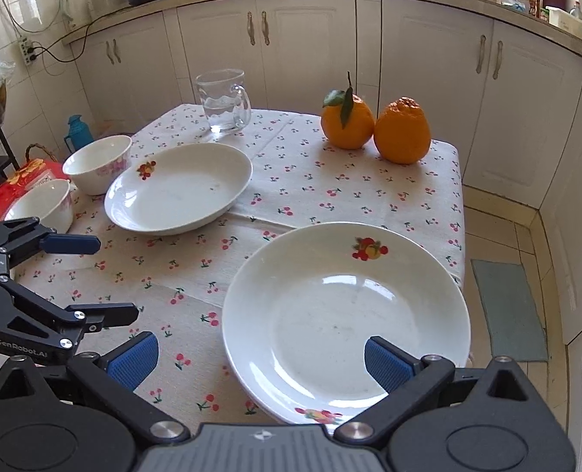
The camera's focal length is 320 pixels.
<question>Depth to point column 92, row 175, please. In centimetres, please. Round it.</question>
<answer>roughly 36 cm</answer>
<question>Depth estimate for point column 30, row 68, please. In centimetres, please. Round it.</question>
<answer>roughly 114 cm</answer>
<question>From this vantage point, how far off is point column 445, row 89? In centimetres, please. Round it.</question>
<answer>roughly 96 cm</answer>
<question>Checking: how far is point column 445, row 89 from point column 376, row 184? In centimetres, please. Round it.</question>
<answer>roughly 85 cm</answer>
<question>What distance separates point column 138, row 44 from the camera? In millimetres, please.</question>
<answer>roughly 1240 mm</answer>
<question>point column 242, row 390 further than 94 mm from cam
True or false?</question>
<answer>true</answer>
